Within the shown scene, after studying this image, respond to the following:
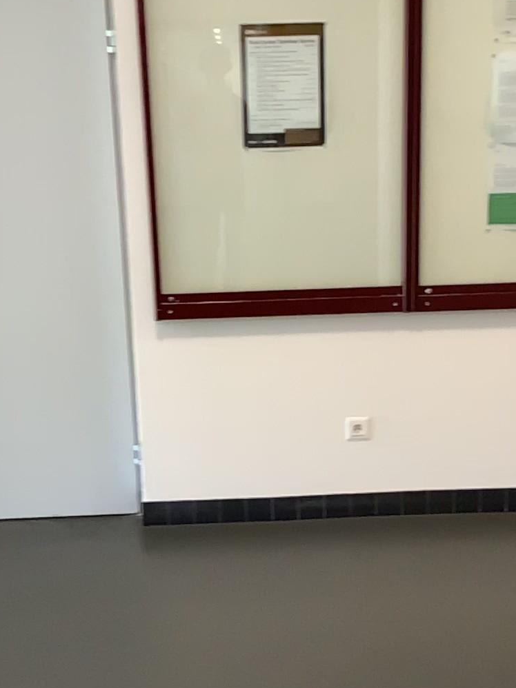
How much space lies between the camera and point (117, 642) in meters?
3.23

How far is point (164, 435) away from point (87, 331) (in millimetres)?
478

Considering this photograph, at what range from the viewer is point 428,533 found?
394 centimetres

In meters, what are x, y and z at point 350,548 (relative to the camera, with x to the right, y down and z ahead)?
(0.33, 0.72, 3.83)

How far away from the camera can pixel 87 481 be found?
4199 mm

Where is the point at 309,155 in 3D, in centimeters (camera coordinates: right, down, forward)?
(18, -65, 380)

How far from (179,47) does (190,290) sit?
2.72 ft

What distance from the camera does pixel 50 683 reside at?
9.85ft

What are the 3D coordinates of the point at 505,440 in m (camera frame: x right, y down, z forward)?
(0.93, 0.36, 4.08)

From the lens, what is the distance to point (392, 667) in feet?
9.94

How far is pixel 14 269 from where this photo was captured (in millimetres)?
4001

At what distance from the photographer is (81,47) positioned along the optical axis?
3.82 metres

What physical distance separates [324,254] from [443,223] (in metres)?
0.43

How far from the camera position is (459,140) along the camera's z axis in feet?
12.5

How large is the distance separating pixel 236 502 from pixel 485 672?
138cm

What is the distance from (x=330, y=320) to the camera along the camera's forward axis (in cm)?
396
